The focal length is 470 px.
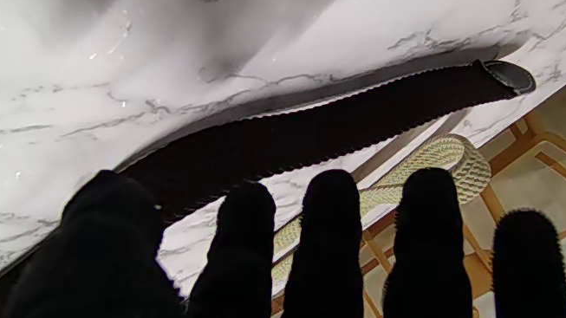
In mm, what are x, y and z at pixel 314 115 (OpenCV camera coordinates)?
(15, -20, 221)

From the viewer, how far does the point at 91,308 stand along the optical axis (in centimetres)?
6.4

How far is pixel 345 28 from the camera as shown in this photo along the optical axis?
19.0 centimetres

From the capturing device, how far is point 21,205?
7.54 inches

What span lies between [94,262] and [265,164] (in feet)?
0.453

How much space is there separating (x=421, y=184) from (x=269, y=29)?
0.259ft

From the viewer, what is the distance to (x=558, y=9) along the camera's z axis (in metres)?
0.273

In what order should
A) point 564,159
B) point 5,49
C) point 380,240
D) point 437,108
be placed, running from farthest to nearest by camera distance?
1. point 380,240
2. point 564,159
3. point 437,108
4. point 5,49

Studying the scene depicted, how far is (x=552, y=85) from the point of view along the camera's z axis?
0.409 m

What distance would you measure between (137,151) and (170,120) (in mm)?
18

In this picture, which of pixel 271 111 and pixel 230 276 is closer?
pixel 230 276

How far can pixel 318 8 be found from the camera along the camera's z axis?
0.171 m

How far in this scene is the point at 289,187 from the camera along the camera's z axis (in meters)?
0.314

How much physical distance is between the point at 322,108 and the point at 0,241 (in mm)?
150

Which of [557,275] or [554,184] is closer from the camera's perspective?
[557,275]

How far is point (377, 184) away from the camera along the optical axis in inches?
14.29

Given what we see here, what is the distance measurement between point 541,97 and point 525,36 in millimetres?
169

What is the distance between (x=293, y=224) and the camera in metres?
0.376

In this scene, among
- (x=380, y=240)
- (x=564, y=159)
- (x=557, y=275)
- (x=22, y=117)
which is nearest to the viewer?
(x=557, y=275)

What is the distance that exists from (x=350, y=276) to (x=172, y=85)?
95 mm

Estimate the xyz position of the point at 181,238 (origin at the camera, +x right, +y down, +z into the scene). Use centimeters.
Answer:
(-6.0, 4.8, 29.1)

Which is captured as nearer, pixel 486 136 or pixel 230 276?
pixel 230 276

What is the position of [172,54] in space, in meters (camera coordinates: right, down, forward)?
(-0.036, -0.035, 0.158)
